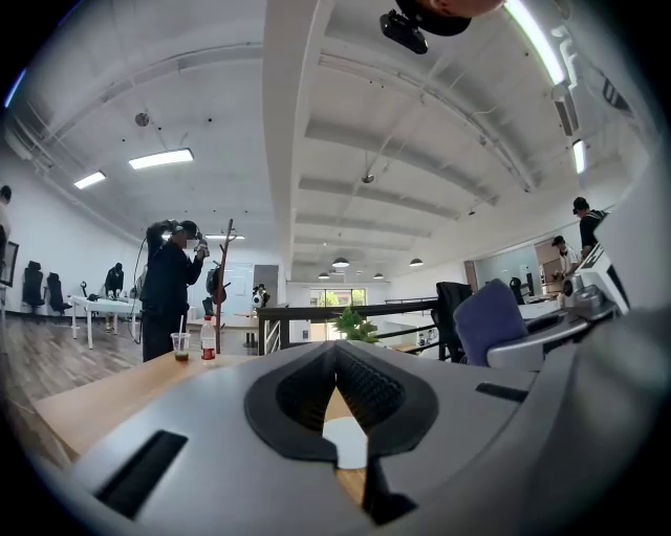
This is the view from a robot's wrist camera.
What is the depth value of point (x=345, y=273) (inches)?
Around 270 in.
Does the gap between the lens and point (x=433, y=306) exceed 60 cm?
yes
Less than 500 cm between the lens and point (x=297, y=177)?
yes
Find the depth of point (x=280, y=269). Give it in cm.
Its depth is about 573 cm.
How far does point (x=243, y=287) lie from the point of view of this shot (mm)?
Approximately 5058 mm.
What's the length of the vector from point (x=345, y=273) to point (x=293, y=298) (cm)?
Looks like 245 cm.
